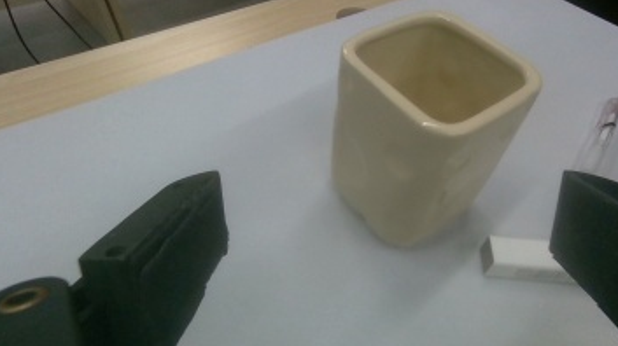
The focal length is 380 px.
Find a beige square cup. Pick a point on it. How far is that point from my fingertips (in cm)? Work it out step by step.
Where the fingertips would meet: at (382, 189), depth ≈ 11.4 cm
Beige square cup: at (438, 89), depth ≈ 24.4 cm
Ahead = object depth - fingertip depth = 24.4 - 11.4 = 13.0 cm
Right of the fingertips ≈ 4.7 cm
Down from the fingertips ≈ -5.5 cm
Total distance = √(ahead² + right² + down²) = √(13.0² + 4.7² + (-5.5)²) = 14.9 cm
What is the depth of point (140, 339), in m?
0.061
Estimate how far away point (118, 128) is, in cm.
27.9
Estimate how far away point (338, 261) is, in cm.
23.0
